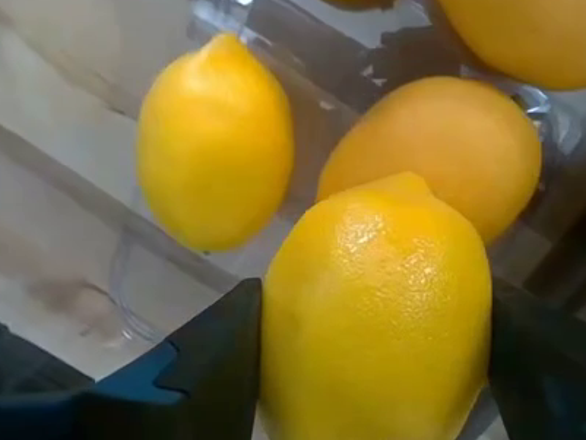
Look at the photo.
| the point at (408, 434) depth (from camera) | 0.08 m |
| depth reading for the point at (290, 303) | 0.09 m |
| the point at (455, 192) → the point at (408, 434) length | 0.07 m |
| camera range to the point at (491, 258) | 0.18 m |
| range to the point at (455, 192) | 0.12 m |
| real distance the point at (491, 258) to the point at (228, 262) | 0.11 m |
